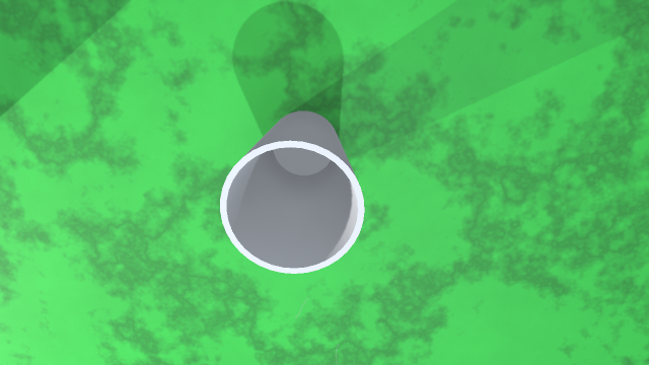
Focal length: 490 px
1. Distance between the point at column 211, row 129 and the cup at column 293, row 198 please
3.0 in.
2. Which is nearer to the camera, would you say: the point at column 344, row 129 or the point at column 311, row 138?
The point at column 311, row 138.
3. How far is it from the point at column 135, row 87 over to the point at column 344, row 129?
5.4 in.
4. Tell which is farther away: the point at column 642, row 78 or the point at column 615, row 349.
The point at column 615, row 349.
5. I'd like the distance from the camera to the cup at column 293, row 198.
11.8 in.
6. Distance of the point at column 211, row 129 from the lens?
12.7 in.
